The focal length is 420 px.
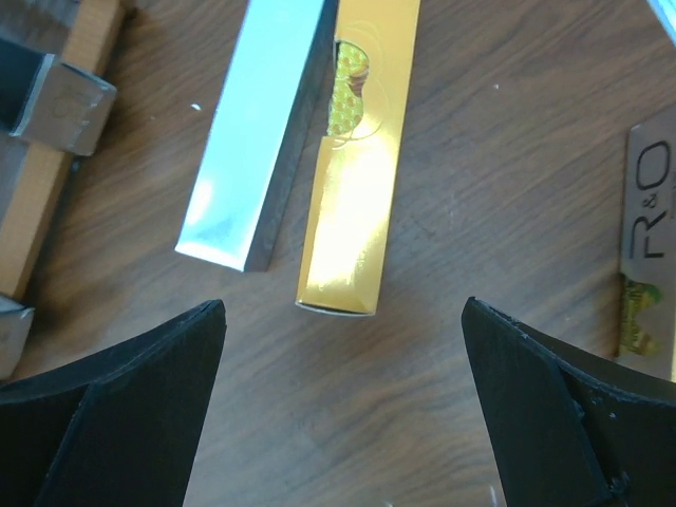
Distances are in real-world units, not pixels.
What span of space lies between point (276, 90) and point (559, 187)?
16.9 cm

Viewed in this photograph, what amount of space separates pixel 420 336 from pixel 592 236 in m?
0.12

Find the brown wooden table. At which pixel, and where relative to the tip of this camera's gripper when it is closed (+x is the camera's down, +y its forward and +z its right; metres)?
(475, 211), offset (-0.046, 0.094, 0.077)

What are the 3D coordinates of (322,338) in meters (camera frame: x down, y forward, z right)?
(0.046, 0.246, -0.014)

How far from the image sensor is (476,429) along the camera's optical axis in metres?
0.24

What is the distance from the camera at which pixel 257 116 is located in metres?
0.21

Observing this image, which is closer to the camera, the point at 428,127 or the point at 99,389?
the point at 99,389

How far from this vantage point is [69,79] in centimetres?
19.8

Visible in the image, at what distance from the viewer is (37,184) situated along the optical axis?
23.4 cm

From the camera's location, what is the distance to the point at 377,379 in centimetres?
24.3

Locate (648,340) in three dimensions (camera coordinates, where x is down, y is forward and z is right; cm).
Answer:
(4.1, 21.0, 15.4)

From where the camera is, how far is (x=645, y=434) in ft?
0.19

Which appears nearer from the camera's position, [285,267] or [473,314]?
[473,314]

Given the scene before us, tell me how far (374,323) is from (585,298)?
12.3 cm

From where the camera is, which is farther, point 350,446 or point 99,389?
point 350,446

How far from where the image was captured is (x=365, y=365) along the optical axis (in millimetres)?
244

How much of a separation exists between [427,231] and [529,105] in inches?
3.82

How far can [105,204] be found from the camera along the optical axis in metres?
0.26

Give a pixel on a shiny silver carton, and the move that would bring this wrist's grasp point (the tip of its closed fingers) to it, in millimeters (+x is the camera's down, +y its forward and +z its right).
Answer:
(257,137), offset (-79, 59, -43)
